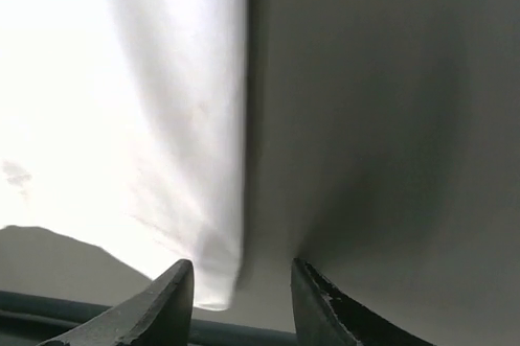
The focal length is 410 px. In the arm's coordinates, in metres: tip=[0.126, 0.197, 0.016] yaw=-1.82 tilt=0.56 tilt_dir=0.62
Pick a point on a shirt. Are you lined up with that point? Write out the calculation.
Shirt: pixel (217, 272)
Going straight down, the gripper lands at: (254, 252)
Offset right in the image ~ -0.015 m
Offset up in the image ~ -0.013 m
Image right, in the arm's axes = (cos(yaw), sin(yaw)) = (cos(-1.82), sin(-1.82)) = (-0.247, -0.969)
Image up, in the arm's axes = (-sin(yaw), cos(yaw)) = (0.969, -0.247)
Move = offset right * image right + offset up * image up = -0.015 * (-0.247, -0.969) + (-0.013) * (0.969, -0.247) = (-0.009, 0.018) m
New position = tip + move = (0.126, 0.197) + (-0.009, 0.018) = (0.117, 0.215) m
Distance to move = sqrt((-0.009)**2 + 0.018**2) = 0.02012 m
Lined up (within 0.02 m)? 0.02012 >= 0.02, so no
